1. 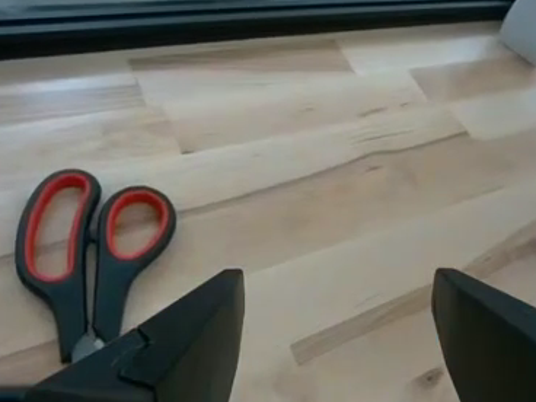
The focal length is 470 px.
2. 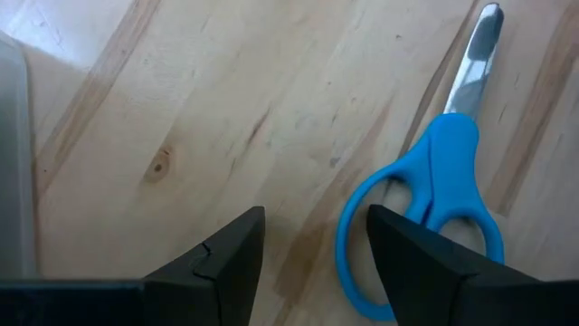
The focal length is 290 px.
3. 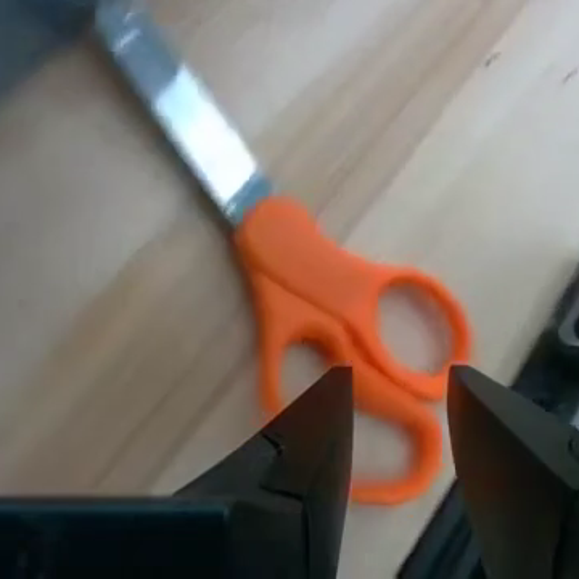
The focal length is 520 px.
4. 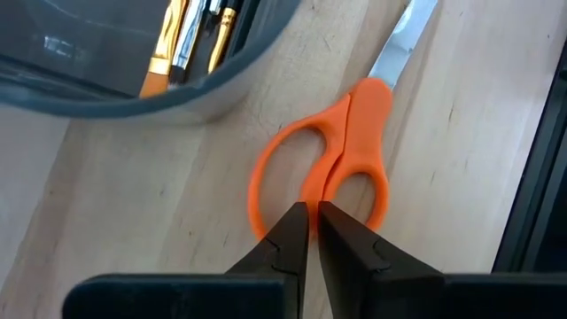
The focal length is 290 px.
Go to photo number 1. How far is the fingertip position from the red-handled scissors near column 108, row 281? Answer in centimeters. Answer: 15.9
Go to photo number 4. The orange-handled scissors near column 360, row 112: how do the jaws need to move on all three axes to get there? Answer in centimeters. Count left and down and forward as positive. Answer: -1.9, -3.5, 1.7
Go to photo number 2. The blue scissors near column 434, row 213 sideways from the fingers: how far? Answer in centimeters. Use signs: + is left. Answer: -4.1
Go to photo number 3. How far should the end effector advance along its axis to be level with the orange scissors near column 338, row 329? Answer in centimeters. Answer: 1.4
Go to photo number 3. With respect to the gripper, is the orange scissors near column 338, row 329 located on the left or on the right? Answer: left
